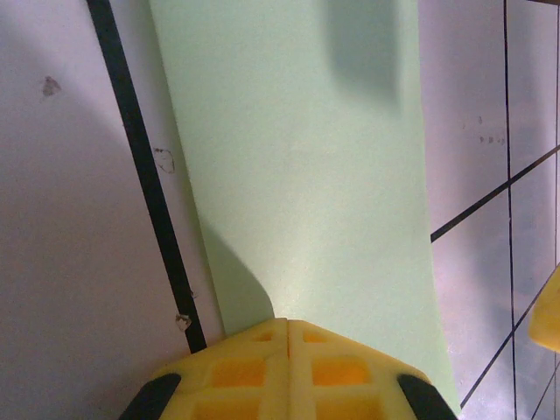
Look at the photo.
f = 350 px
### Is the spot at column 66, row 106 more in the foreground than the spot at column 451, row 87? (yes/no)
yes

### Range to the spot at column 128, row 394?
70 mm

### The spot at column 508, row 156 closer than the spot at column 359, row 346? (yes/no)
no

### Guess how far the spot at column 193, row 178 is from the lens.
76 mm

